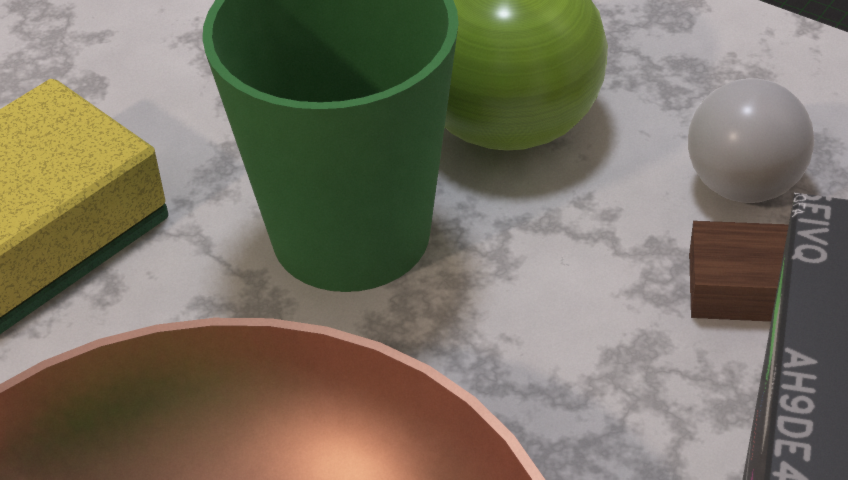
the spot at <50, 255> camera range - 52.9 cm
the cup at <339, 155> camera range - 48.1 cm
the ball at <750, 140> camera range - 53.1 cm
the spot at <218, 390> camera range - 47.5 cm
